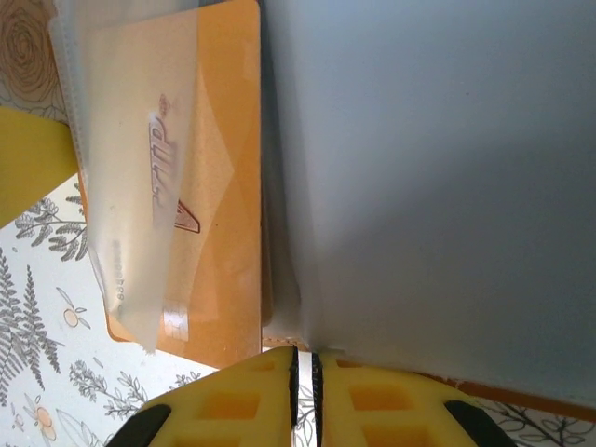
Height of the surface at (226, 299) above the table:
0.017 m
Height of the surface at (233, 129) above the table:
0.016 m
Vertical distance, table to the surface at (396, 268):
0.000 m
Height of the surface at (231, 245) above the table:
0.017 m
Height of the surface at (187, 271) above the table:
0.016 m
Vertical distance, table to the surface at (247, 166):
0.016 m
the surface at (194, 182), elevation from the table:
0.016 m
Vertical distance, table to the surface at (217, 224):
0.017 m
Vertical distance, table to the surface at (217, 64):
0.015 m
